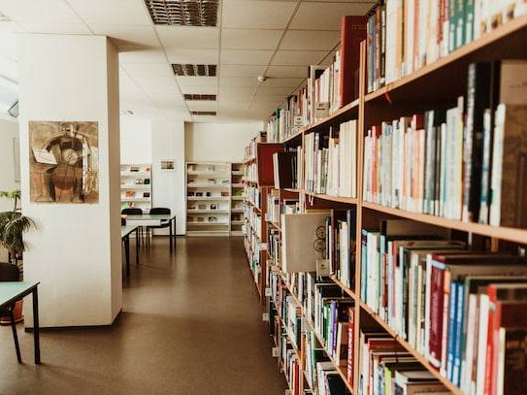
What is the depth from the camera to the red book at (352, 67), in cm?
154.8
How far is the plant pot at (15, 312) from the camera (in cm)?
391.7
